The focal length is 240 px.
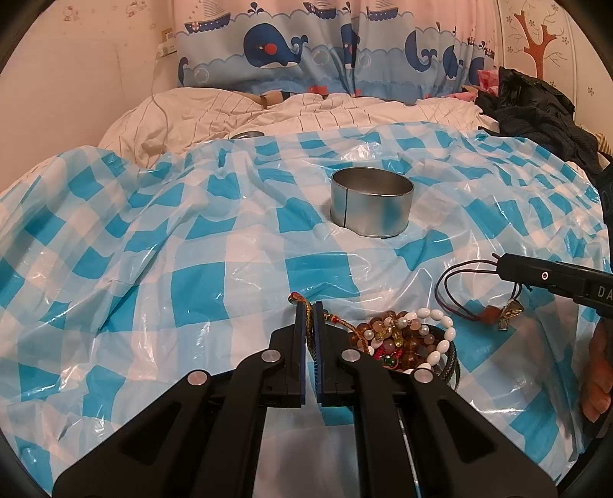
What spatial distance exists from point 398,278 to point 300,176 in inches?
9.54

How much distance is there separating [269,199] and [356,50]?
3.065 ft

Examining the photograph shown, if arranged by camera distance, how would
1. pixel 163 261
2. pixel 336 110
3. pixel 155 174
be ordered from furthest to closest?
pixel 336 110
pixel 155 174
pixel 163 261

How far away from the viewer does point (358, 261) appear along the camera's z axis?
0.218m

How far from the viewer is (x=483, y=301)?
16.6cm

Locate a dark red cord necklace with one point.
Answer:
(459, 279)

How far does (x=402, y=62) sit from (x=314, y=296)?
42.19 inches

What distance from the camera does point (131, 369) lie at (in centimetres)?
14.5

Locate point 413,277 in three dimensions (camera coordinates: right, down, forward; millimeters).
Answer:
(96, 25, 190)

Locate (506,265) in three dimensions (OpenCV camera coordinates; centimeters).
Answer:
(14.2, 1.1, 12.0)

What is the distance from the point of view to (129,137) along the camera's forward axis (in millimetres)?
475

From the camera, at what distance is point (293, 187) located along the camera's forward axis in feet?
1.100

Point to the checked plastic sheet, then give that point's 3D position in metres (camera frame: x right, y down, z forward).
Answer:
(191,276), at (-0.107, 0.026, 0.205)

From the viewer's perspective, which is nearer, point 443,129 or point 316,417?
point 316,417

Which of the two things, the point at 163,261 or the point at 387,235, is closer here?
the point at 163,261

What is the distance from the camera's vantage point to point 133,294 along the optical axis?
19.9 centimetres

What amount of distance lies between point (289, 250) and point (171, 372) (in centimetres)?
15.5

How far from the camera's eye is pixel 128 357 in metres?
0.154

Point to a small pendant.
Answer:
[509,310]

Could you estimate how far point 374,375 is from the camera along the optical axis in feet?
0.223
